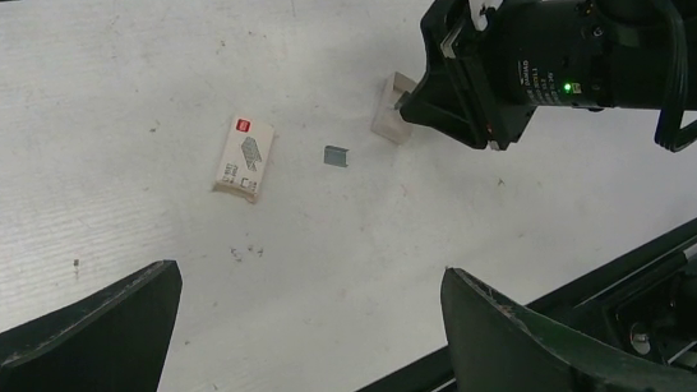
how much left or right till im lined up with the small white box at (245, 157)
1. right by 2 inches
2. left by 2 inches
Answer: 2
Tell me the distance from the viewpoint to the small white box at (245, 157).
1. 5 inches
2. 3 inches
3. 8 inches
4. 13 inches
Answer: 4
